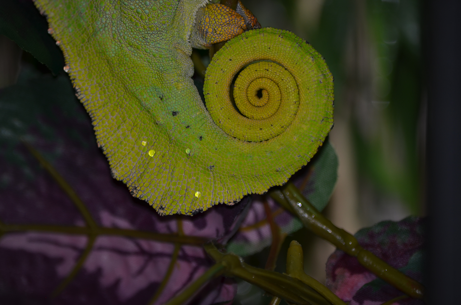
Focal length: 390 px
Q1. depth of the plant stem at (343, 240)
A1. 0.122m

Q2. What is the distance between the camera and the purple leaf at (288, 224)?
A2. 0.137m

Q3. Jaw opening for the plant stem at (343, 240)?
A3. 0.006m

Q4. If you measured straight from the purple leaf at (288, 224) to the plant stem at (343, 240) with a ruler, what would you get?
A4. 0.021m

